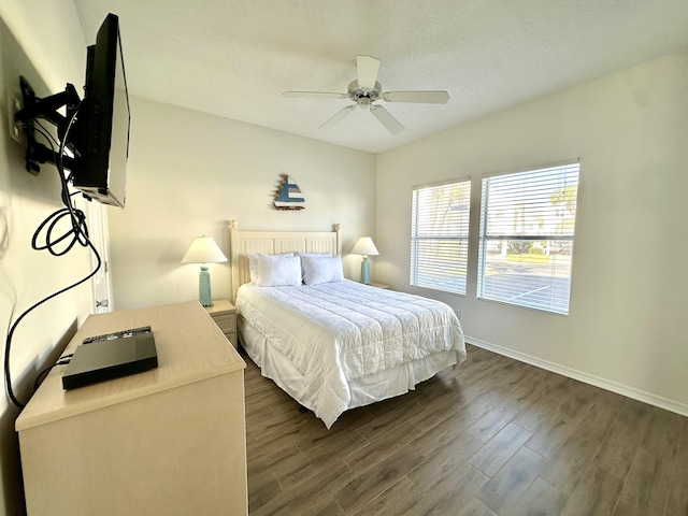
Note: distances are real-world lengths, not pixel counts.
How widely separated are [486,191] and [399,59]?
1.80 meters

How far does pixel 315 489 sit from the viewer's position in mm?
1479

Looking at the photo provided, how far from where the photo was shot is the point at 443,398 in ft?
7.57

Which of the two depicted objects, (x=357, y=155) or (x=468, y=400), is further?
(x=357, y=155)

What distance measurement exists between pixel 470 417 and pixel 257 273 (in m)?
2.49

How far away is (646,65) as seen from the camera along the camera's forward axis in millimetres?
2193

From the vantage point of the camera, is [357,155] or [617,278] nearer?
[617,278]

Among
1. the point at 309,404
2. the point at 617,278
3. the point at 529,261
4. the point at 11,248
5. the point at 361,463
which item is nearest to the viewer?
the point at 11,248

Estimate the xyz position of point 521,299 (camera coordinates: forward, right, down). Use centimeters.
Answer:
(299, 192, 45)

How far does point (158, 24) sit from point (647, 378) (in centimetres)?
450

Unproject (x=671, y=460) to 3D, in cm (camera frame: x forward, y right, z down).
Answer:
(167, 197, 122)

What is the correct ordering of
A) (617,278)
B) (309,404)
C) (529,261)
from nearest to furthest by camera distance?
(309,404)
(617,278)
(529,261)

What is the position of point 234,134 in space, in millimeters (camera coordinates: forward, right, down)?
(3314, -1306, -1473)

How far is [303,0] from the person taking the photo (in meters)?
1.64

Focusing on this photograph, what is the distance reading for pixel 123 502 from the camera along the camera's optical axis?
73 cm

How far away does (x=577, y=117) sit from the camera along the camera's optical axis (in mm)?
2539

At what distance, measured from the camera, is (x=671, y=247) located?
2.14m

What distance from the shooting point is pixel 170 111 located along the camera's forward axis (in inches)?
115

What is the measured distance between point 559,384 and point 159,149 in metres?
4.52

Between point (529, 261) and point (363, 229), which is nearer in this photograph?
point (529, 261)

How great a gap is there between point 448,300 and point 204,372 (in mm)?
3391

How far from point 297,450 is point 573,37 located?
3.33 meters

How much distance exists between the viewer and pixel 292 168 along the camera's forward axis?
12.4 feet
